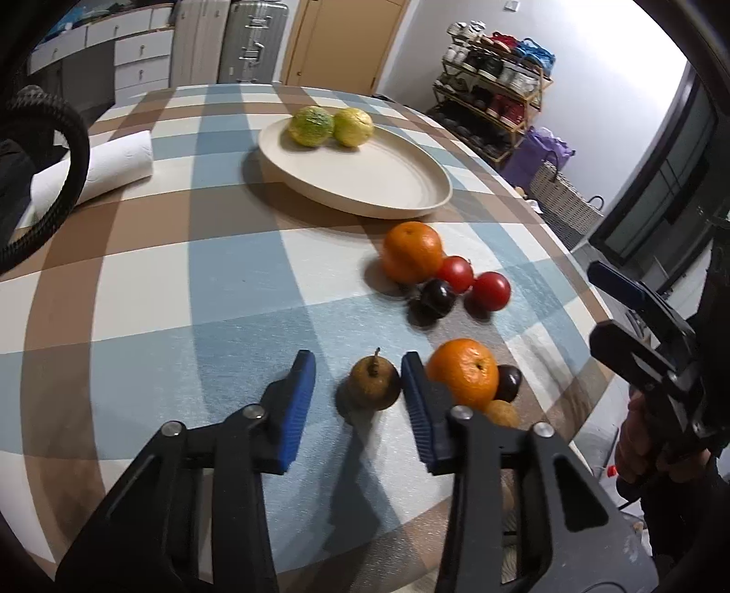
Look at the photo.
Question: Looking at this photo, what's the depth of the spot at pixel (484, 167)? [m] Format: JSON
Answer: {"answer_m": 0.457}

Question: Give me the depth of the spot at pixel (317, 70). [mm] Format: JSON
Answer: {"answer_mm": 1925}

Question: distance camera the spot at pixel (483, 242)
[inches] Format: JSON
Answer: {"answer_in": 10.6}

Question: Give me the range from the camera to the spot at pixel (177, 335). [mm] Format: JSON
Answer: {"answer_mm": 123}

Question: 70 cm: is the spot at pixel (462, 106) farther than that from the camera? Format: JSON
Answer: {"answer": true}

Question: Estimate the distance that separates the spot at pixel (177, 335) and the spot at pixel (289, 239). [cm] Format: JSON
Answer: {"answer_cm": 9.9}

